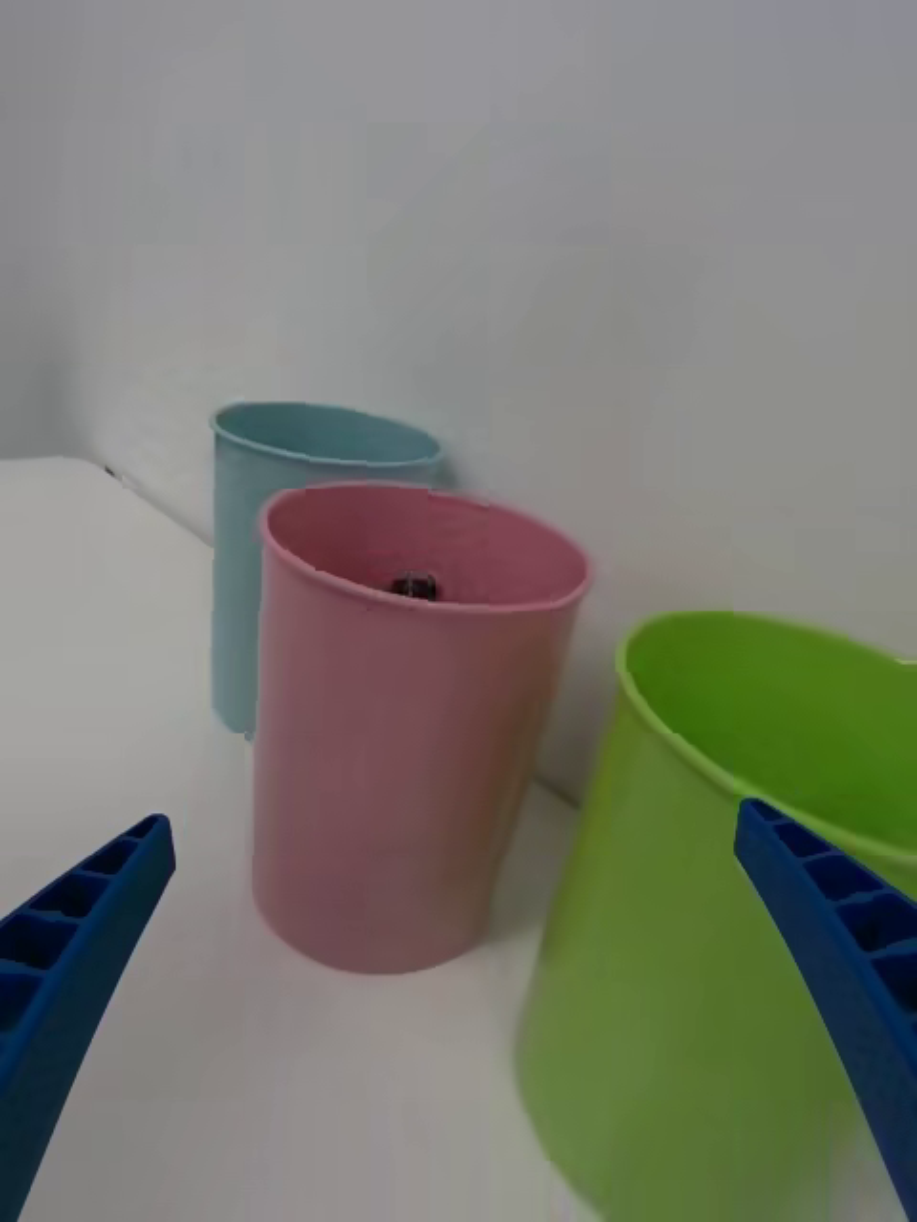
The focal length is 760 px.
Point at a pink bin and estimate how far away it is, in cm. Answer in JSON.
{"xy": [392, 764], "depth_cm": 33.8}
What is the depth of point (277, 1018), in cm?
37.1
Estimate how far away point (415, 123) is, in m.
0.52
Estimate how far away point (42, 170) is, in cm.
93.2
